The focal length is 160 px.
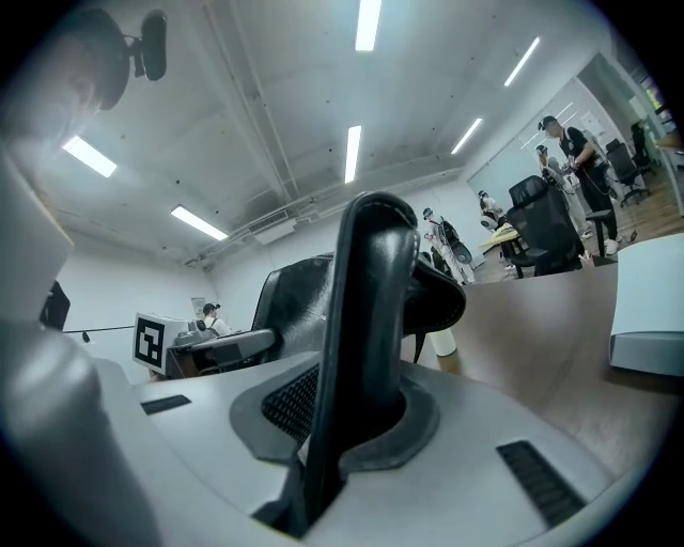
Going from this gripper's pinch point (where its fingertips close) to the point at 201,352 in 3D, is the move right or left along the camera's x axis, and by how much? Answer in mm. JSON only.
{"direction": "left", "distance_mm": 151}

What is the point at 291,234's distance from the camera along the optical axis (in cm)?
402.6

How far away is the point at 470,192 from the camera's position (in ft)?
13.703

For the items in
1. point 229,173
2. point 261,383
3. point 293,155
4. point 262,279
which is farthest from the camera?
point 262,279

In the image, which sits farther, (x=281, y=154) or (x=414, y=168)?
(x=414, y=168)

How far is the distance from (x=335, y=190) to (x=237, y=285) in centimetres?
346.7

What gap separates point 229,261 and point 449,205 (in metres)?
6.473

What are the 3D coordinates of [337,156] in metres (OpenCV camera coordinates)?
(-0.061, -2.564, 3.248)

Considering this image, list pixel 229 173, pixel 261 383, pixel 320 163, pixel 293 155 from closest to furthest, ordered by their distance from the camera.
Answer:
pixel 261 383 < pixel 229 173 < pixel 293 155 < pixel 320 163

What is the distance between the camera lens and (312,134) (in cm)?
244.4

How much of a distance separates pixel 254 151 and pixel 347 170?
159.4 centimetres

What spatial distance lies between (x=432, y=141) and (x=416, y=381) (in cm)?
602.4

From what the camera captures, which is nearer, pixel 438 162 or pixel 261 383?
pixel 261 383

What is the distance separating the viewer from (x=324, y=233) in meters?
4.022

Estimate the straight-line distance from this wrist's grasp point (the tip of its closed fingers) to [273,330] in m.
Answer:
0.110

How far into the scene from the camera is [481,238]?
3900mm

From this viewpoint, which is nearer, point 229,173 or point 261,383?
point 261,383

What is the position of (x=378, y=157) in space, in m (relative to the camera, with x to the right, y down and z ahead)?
(1.054, -3.026, 3.817)

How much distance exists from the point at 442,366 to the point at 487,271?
3.653 m

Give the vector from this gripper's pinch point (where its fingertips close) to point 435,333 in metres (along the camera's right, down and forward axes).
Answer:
(0.279, 0.131, 0.298)

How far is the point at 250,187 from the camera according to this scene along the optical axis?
2751 mm

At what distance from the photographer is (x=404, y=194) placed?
4.182 meters

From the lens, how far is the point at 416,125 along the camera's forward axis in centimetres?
299.8

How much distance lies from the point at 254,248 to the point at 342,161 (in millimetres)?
3112

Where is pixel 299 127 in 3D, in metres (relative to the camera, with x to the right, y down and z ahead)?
(-0.687, -2.430, 2.211)

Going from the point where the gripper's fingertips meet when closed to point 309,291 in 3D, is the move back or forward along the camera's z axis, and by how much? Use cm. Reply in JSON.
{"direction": "forward", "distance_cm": 8.5}

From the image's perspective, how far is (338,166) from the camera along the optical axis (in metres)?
3.560
